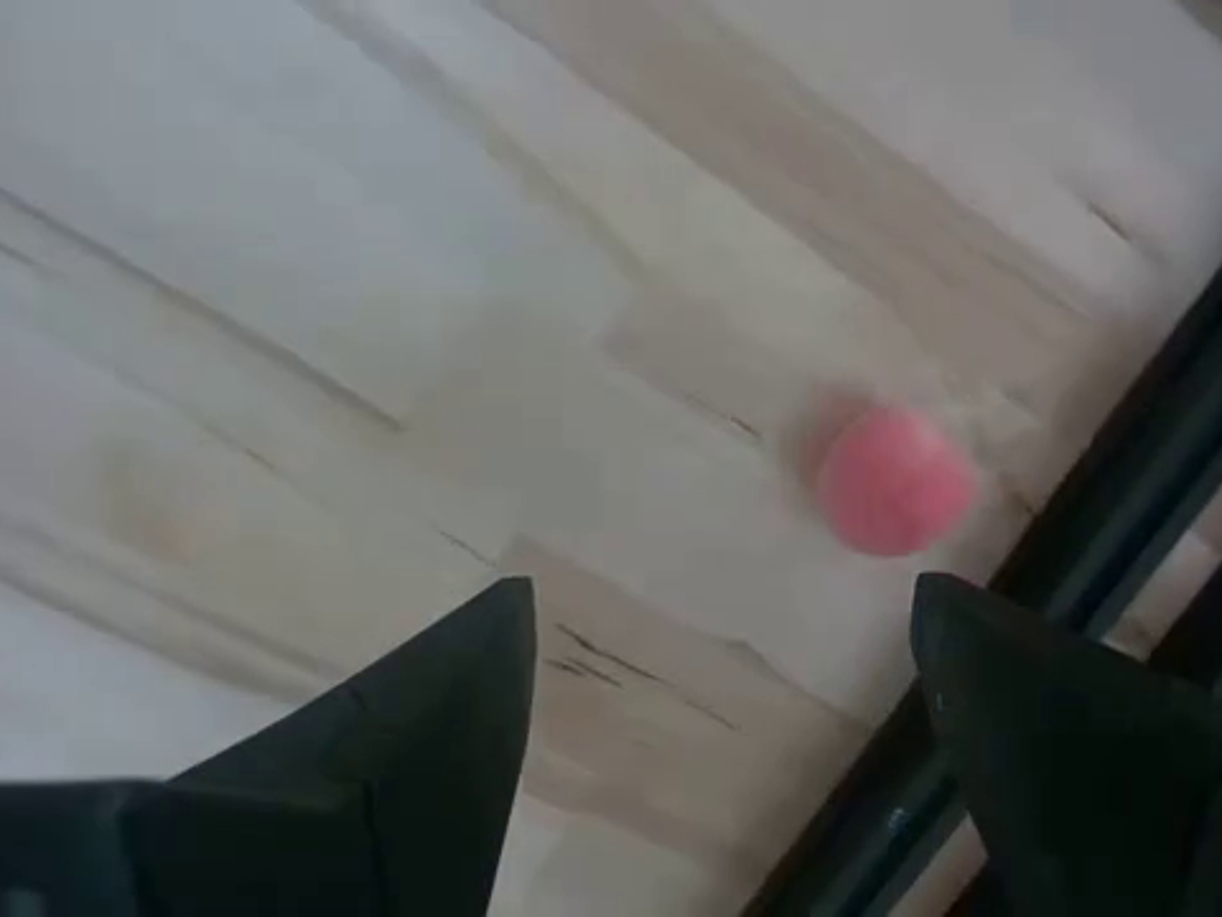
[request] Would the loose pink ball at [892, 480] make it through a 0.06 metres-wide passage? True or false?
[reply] true
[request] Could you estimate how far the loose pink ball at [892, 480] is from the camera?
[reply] It's about 0.194 metres away.
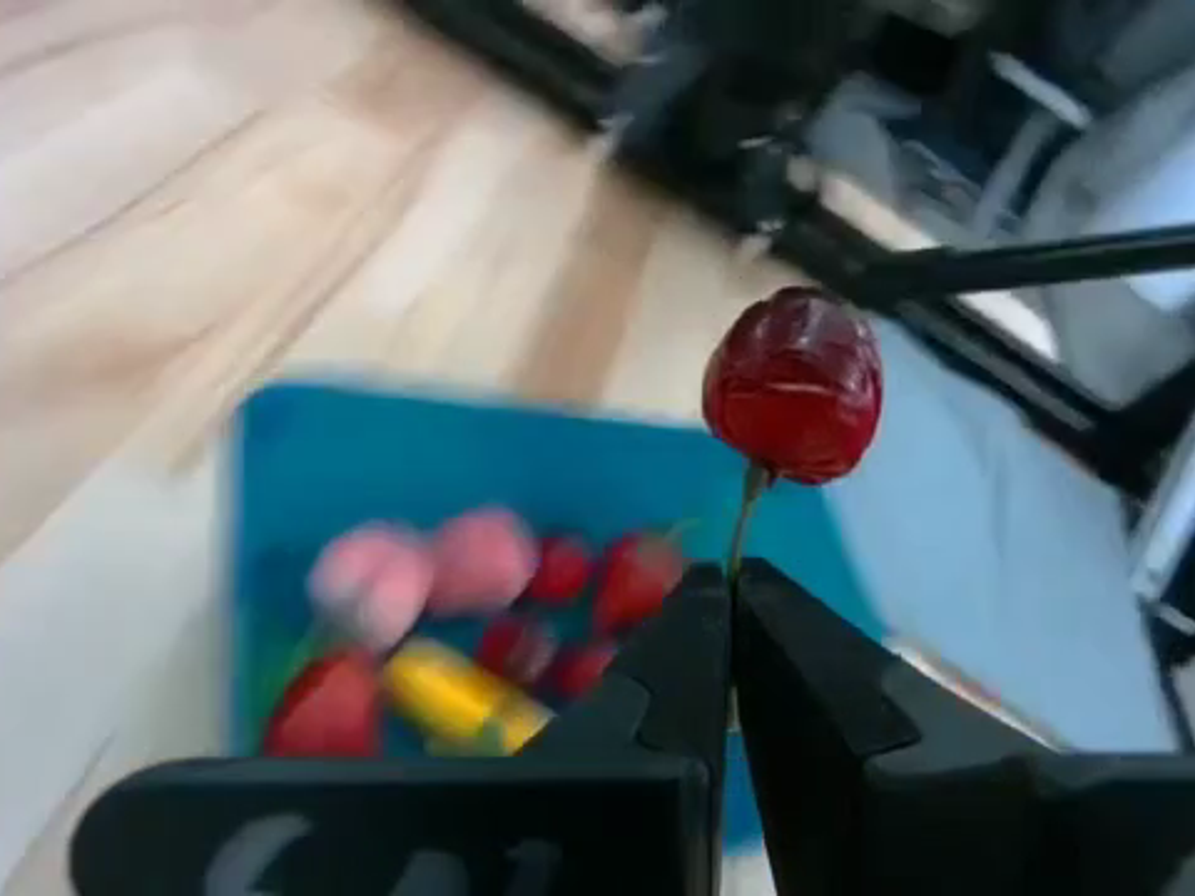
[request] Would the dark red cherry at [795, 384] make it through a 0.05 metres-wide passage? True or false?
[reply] true
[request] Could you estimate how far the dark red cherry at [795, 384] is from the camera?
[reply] It's about 0.102 metres away.
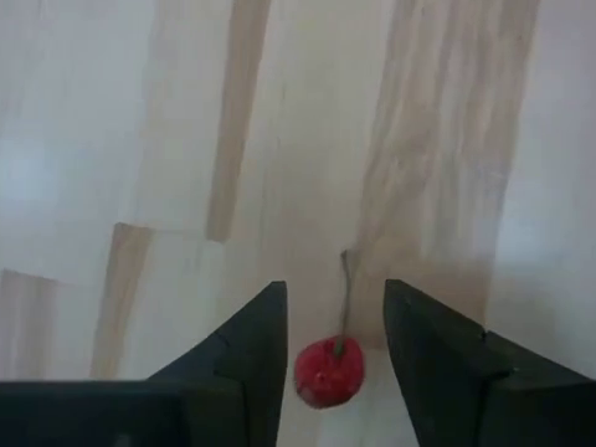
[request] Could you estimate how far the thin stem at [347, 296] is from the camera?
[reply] It's about 0.134 metres away.
